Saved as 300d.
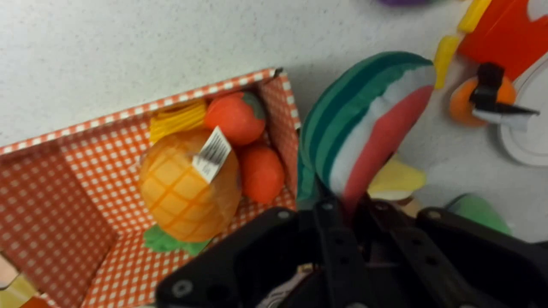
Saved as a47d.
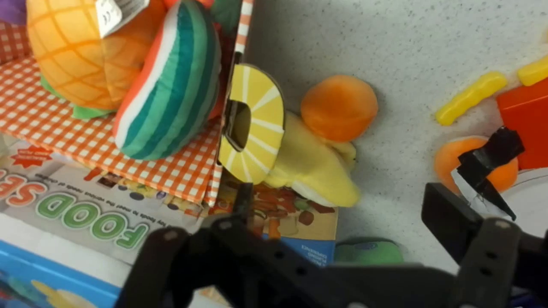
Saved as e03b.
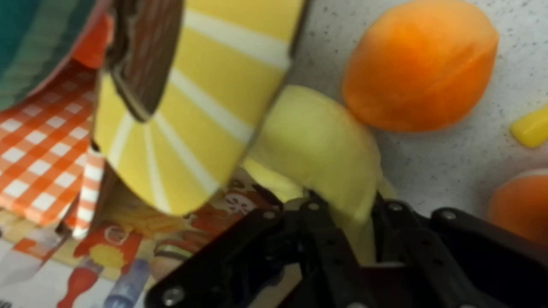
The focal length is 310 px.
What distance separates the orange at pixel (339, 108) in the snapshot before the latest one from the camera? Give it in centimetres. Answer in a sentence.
The camera's distance to the orange at pixel (339, 108) in the snapshot before the latest one comes out to 24.0 cm.
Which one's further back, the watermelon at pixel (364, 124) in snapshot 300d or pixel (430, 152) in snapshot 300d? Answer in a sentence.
Looking at the watermelon at pixel (364, 124) in snapshot 300d and pixel (430, 152) in snapshot 300d, the one further back is pixel (430, 152) in snapshot 300d.
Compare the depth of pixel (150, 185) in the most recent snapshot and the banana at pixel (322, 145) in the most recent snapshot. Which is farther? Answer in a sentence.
Between pixel (150, 185) in the most recent snapshot and the banana at pixel (322, 145) in the most recent snapshot, the one lying at greater depth is the banana at pixel (322, 145) in the most recent snapshot.
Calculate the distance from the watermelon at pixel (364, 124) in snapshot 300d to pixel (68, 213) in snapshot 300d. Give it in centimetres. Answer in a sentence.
A string stretched from the watermelon at pixel (364, 124) in snapshot 300d to pixel (68, 213) in snapshot 300d would measure 31.8 cm.
